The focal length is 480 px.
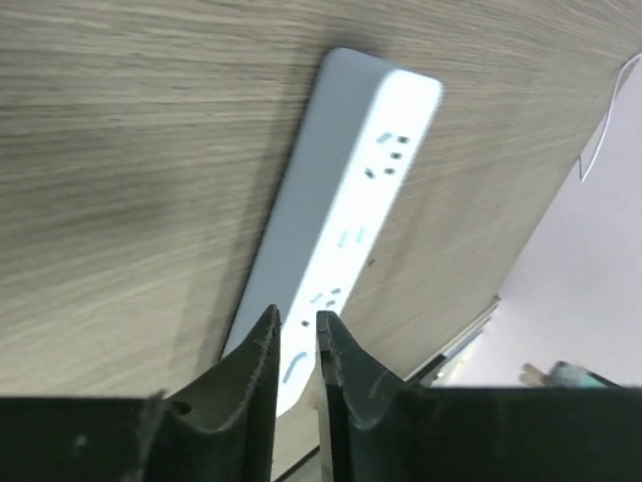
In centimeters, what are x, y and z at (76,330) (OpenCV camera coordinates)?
(-7.6, 2.8, 14.6)

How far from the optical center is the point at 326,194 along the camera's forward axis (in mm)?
170

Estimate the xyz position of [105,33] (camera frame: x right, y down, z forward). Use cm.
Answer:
(-4.8, -4.6, 10.7)

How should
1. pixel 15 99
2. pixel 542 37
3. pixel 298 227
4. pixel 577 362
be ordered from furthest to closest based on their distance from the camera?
pixel 577 362 > pixel 542 37 > pixel 298 227 > pixel 15 99

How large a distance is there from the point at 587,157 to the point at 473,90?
50.7cm

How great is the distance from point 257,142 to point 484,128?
8.08 inches

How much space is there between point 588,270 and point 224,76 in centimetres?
73.5

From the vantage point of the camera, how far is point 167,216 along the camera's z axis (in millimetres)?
150

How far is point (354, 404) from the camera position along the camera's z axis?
0.075 metres

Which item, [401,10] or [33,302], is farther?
[401,10]

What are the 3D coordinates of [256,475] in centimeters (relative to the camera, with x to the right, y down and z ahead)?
(-0.9, 3.3, 6.6)

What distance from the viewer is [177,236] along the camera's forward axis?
0.158 m

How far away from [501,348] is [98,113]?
2.800 feet

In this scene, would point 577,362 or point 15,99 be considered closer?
point 15,99

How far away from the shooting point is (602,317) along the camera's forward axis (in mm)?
730

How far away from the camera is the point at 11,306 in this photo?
0.125 m

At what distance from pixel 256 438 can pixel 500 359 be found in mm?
874

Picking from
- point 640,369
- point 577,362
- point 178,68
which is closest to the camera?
point 178,68

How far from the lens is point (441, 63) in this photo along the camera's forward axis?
0.230 meters

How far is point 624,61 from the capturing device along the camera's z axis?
53.5cm

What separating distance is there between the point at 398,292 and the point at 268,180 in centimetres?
21.9

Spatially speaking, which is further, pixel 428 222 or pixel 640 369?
pixel 640 369

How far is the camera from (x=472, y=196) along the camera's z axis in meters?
0.379
